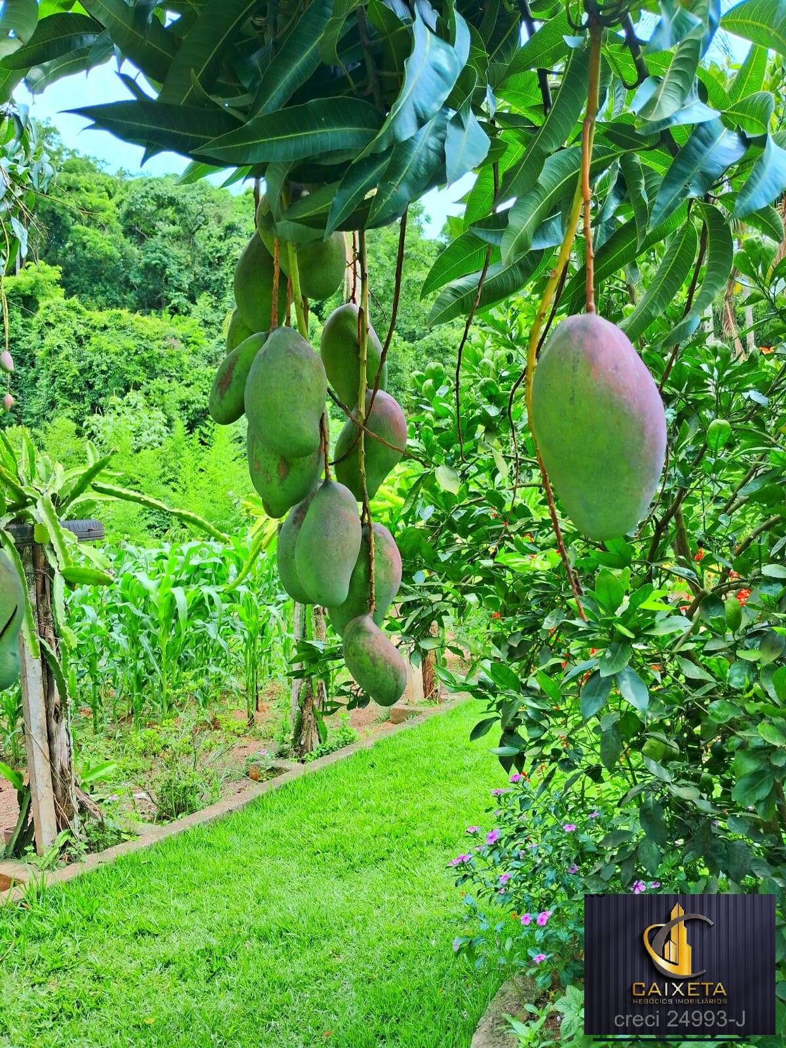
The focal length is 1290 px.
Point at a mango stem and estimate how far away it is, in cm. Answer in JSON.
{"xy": [361, 406], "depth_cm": 107.0}
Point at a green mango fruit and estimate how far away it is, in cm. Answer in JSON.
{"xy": [597, 424], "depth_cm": 92.0}
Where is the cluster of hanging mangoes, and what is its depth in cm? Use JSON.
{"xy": [302, 449], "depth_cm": 103.7}
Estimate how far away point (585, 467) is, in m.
0.922
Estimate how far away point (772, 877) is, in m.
1.560
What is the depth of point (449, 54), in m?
0.948
